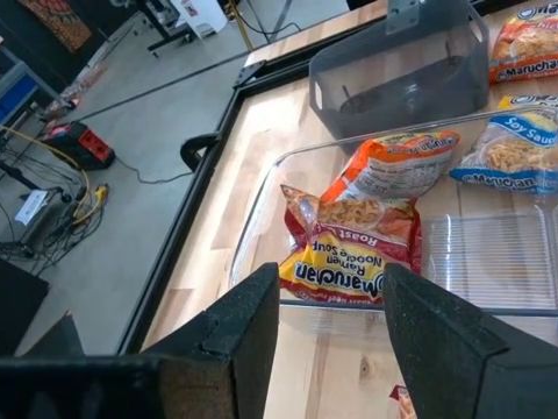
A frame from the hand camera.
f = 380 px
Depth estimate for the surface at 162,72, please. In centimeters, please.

Estimated at 397 centimeters.

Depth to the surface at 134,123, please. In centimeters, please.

346 centimeters, roughly.

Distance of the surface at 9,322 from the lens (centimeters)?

It's 215 centimeters away.

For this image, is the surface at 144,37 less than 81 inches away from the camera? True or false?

false

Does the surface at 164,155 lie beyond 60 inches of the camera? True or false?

true

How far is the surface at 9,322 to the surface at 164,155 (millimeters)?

Best guess: 1374 millimeters.

